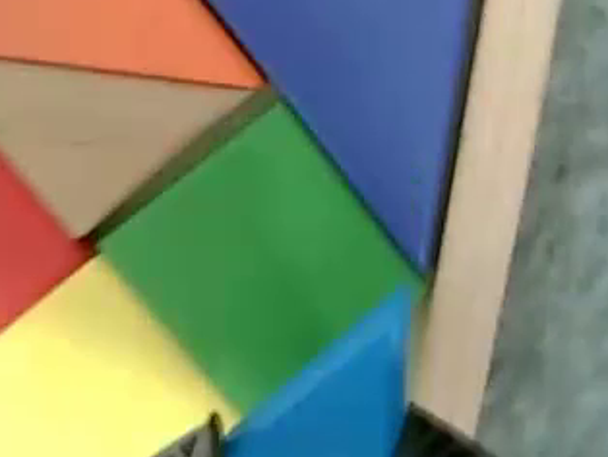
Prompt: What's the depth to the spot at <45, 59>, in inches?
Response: It's 5.5 inches away.

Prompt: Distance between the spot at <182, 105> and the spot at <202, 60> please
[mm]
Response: Approximately 7 millimetres.

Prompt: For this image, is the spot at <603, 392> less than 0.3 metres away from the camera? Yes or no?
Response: Yes.

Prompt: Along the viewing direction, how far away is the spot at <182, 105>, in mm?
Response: That's 139 millimetres.

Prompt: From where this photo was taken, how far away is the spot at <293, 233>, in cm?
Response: It's about 14.2 centimetres away.

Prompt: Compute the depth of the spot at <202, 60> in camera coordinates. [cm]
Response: It's 13.7 centimetres away.

